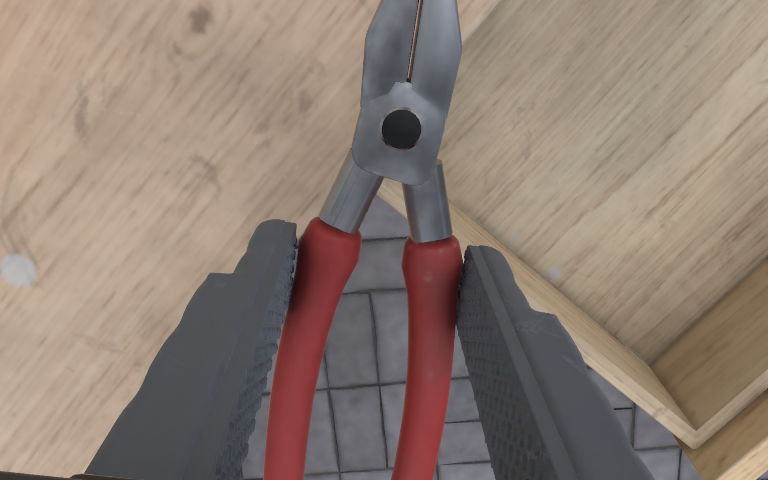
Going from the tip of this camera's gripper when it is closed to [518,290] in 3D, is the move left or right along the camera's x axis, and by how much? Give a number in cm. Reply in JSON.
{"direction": "right", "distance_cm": 3.6}

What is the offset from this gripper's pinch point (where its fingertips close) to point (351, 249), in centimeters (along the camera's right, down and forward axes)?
(-0.7, -0.7, -1.6)

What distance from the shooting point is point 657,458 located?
138.0 cm

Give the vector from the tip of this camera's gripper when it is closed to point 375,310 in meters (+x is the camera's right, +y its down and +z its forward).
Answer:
(-0.014, 0.120, 1.057)

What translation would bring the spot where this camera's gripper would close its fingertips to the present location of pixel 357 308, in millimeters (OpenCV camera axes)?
(-46, 116, 1055)

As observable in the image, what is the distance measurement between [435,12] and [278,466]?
0.466ft

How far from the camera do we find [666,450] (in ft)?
4.512

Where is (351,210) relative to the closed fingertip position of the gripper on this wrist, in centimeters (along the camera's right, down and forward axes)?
(-0.7, -1.7, -1.8)

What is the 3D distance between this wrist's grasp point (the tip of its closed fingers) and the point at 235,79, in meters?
0.103

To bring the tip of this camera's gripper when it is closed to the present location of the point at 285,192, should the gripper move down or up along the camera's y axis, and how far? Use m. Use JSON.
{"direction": "up", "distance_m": 0.028}

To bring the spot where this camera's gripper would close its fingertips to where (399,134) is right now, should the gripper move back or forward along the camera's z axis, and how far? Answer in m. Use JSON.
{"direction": "back", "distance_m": 0.027}

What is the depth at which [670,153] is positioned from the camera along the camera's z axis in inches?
17.12

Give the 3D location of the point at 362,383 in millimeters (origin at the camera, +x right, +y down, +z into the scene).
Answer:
(-41, 273, 1317)

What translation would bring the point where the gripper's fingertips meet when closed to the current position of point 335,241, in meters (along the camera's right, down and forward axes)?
(-0.011, -0.009, -0.018)

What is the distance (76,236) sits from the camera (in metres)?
0.282

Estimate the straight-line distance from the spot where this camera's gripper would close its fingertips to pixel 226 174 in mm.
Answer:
96

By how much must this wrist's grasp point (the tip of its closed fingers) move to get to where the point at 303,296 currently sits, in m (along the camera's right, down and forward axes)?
(-0.021, 0.007, -0.012)

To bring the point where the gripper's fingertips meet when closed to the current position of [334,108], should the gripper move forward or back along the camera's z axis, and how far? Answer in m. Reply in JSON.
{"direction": "forward", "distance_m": 0.057}

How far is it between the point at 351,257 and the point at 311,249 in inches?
0.45
